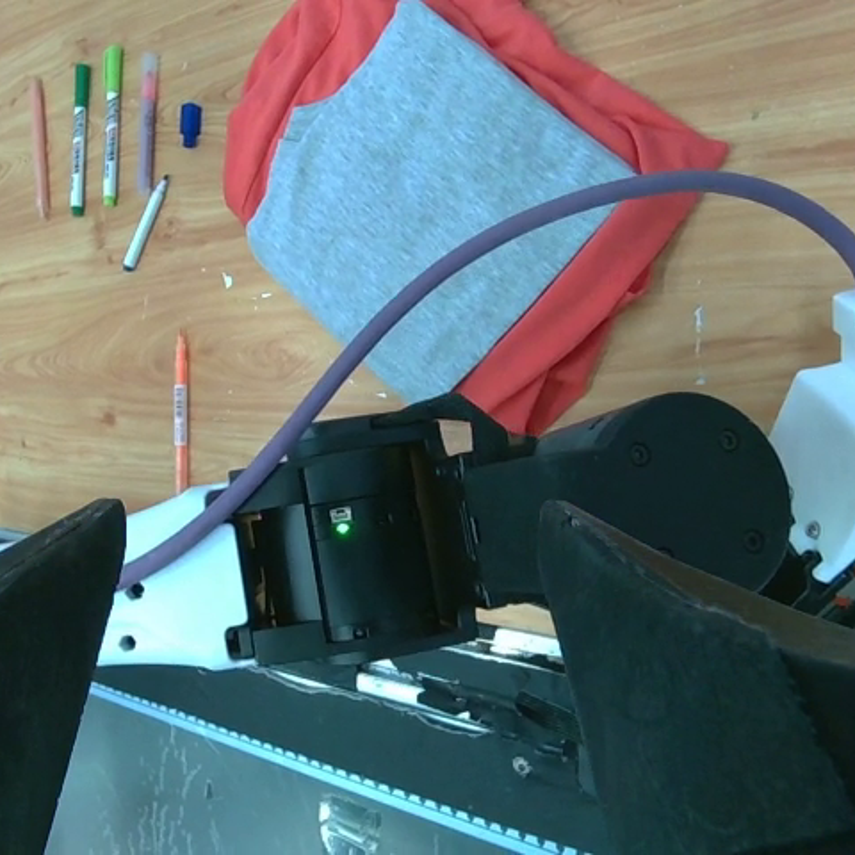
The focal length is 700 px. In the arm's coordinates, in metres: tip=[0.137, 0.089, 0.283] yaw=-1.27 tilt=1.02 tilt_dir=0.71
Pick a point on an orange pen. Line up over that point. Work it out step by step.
Orange pen: at (180, 348)
Where the gripper would land: (465, 491)
Error right in the picture ≈ -0.320 m
Error up in the picture ≈ 0.093 m
Picture right, in the arm's axes = (cos(yaw), sin(yaw)) = (cos(-1.27), sin(-1.27)) = (0.296, -0.955)
Picture up, in the arm's axes = (-sin(yaw), cos(yaw)) = (0.955, 0.296)
Move = error right * picture right + error up * picture up = -0.320 * (0.296, -0.955) + 0.093 * (0.955, 0.296) = (-0.006, 0.333) m
Target = tip + move = (0.137, 0.089) + (-0.006, 0.333) = (0.131, 0.422) m
Distance to move = sqrt((-0.006)^2 + 0.333^2) = 0.333 m
Lined up already (within 0.02 m)? 0.333 >= 0.02, so no
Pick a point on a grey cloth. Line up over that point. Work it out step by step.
Grey cloth: at (433, 146)
Where the gripper would land: (465, 491)
Error right in the picture ≈ -0.078 m
Error up in the picture ≈ 0.187 m
Picture right, in the arm's axes = (cos(yaw), sin(yaw)) = (cos(-1.27), sin(-1.27)) = (0.296, -0.955)
Picture up, in the arm's axes = (-sin(yaw), cos(yaw)) = (0.955, 0.296)
Move = error right * picture right + error up * picture up = -0.078 * (0.296, -0.955) + 0.187 * (0.955, 0.296) = (0.155, 0.130) m
Target = tip + move = (0.137, 0.089) + (0.155, 0.130) = (0.292, 0.219) m
Distance to move = sqrt(0.155^2 + 0.130^2) = 0.202 m
Lined up already (within 0.02 m)? 0.202 >= 0.02, so no
